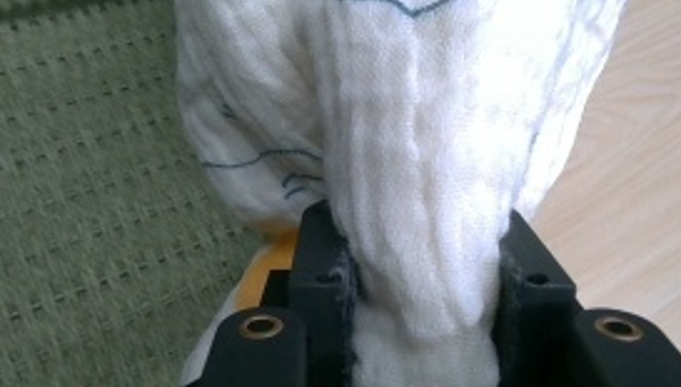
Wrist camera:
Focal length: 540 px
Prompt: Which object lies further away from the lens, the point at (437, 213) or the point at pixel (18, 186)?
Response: The point at pixel (18, 186).

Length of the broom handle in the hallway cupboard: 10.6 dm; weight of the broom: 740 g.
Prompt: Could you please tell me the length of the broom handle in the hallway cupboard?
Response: 10.6 dm

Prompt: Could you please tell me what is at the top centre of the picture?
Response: It is a bunched piece of white fabric with thin blue lines.

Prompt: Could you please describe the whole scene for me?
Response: A black gripper is holding a bunched piece of white fabric with thin blue lines on it. Below the fabric, there is a green textured surface on the left and a pale wood-like surface on the right. A bit of orange-yellow material is also visible beside the gripper.

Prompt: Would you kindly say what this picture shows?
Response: The picture shows a close-up of a black gripper grasping white fabric with thin blue lines, above a green textured surface and a light wood-like surface.

